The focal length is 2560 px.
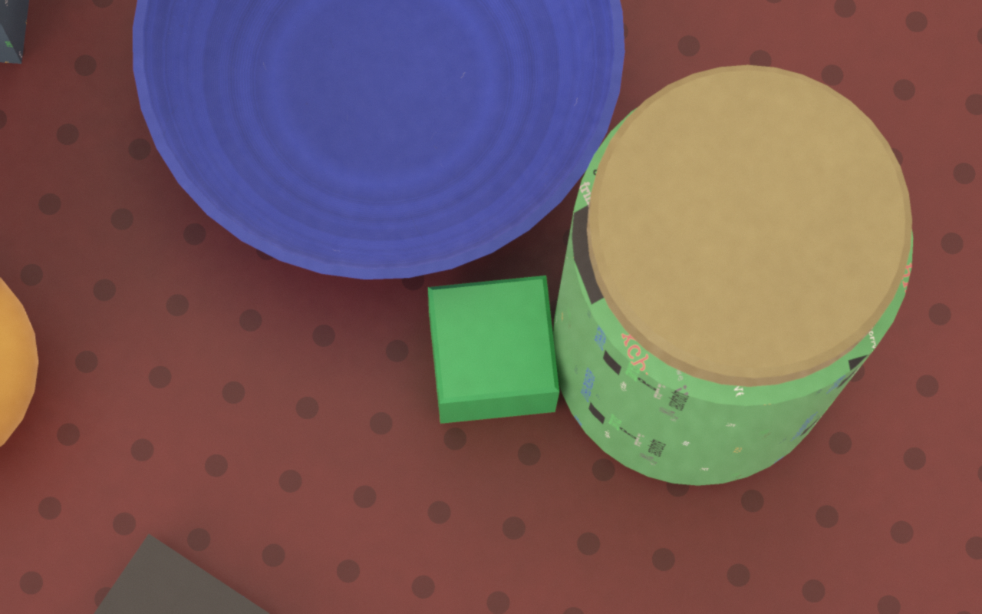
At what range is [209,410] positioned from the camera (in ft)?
2.496

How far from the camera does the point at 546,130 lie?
0.766 meters

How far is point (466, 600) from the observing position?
0.749 meters

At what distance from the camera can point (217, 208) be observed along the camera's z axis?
73.4 centimetres

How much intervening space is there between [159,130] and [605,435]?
0.510 feet

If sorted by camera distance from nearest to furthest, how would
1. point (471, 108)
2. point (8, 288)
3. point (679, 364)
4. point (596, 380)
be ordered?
point (679, 364), point (596, 380), point (8, 288), point (471, 108)

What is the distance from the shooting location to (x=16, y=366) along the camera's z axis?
718 millimetres

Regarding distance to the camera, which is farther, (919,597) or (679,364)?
(919,597)

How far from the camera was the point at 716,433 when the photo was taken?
668 mm

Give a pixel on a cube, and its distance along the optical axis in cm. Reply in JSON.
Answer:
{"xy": [493, 349], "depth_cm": 73.1}

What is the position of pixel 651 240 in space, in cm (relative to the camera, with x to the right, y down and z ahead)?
(3.9, -1.6, 61.7)

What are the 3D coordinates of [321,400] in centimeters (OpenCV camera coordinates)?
(-5.0, 2.8, 76.2)

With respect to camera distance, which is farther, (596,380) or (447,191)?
(447,191)

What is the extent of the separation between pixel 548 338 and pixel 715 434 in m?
0.080

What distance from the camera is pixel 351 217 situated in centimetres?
76.5

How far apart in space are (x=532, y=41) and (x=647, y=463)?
0.137 m

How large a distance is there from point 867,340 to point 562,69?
0.175m

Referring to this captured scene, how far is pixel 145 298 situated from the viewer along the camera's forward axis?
30.25 inches
